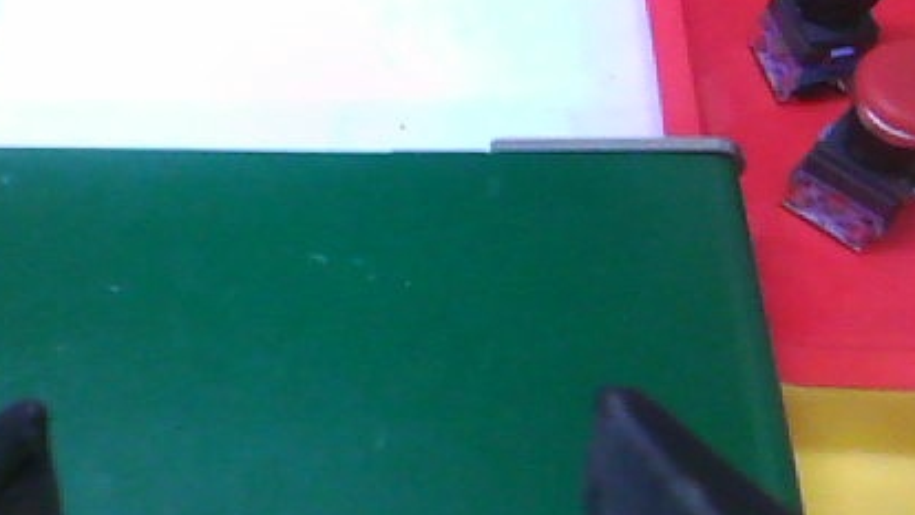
1. How far does the hand need to go straight ahead to be even with the glossy green conveyor belt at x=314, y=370 in cm?
Around 17.4 cm to go.
2. Relative to my fingertips, how far to the side is the glossy green conveyor belt in cm?
Should be 0.4 cm left.
